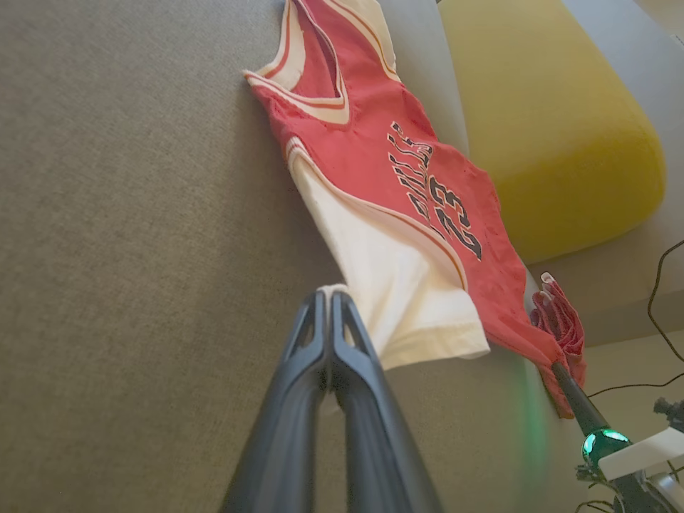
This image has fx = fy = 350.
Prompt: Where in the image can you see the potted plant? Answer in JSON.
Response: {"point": null}

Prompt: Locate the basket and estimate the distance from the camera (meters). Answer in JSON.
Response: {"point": null, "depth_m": null}

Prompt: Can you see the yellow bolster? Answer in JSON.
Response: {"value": true}

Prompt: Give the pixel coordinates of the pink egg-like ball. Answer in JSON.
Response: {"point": null}

